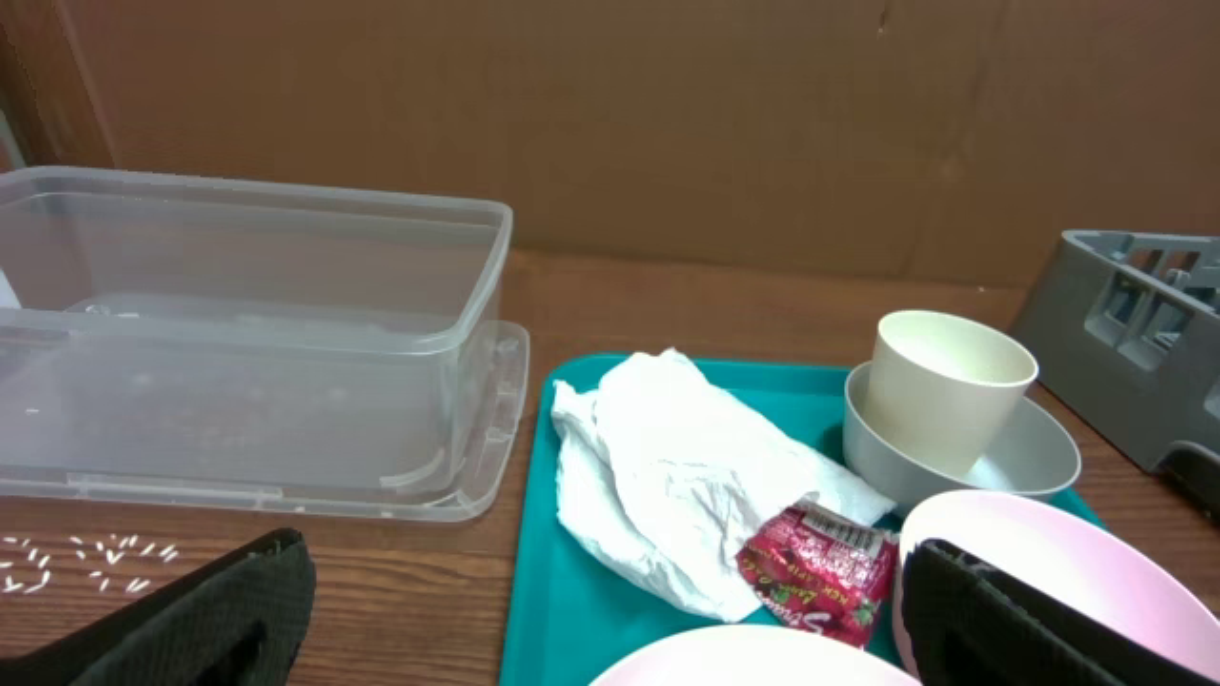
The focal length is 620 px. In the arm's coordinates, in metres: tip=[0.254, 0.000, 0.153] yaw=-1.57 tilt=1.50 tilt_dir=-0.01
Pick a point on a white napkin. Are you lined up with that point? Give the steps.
White napkin: pixel (683, 469)
Where the gripper would land if lowered vertically: below the picture
Gap right in the picture ≈ 0.049 m
Gap up in the picture ≈ 0.170 m
Picture right, in the arm's axes = (cos(yaw), sin(yaw)) = (cos(-1.57), sin(-1.57)) = (0.001, -1.000)
Picture up, in the arm's axes = (-sin(yaw), cos(yaw)) = (1.000, 0.001)
Move = gap right * picture right + gap up * picture up = 0.049 * (0.001, -1.000) + 0.170 * (1.000, 0.001) = (0.170, -0.049) m
Target = tip + move = (0.254, 0.000) + (0.170, -0.049) = (0.424, -0.049) m
Length of the move = sqrt(0.170^2 + (-0.049)^2) = 0.177 m
Lined up (within 0.02 m)? 0.177 >= 0.02, so no
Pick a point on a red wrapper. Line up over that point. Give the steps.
Red wrapper: pixel (814, 563)
Where the gripper would land if lowered vertically: below the picture
Gap right in the picture ≈ 0.101 m
Gap up in the picture ≈ 0.116 m
Picture right, in the arm's axes = (cos(yaw), sin(yaw)) = (cos(-1.57), sin(-1.57)) = (0.001, -1.000)
Picture up, in the arm's axes = (-sin(yaw), cos(yaw)) = (1.000, 0.001)
Move = gap right * picture right + gap up * picture up = 0.101 * (0.001, -1.000) + 0.116 * (1.000, 0.001) = (0.116, -0.101) m
Target = tip + move = (0.254, 0.000) + (0.116, -0.101) = (0.370, -0.101) m
Length of the move = sqrt(0.116^2 + (-0.101)^2) = 0.154 m
Lined up before moving (within 0.02 m)? 0.154 >= 0.02, so no
